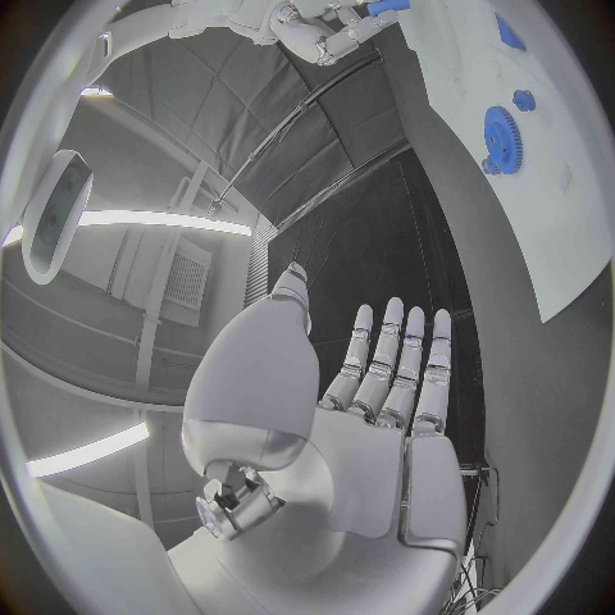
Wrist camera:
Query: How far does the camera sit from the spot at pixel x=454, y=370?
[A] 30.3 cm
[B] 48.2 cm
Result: [B] 48.2 cm
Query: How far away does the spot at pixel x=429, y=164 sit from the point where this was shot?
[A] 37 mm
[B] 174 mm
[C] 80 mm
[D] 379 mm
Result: [D] 379 mm
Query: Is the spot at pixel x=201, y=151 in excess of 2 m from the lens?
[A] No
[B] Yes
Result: [A] No
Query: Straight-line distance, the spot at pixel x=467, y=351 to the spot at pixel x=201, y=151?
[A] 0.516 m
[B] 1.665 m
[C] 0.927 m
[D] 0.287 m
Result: [B] 1.665 m
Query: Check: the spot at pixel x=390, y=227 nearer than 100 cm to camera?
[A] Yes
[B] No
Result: [A] Yes
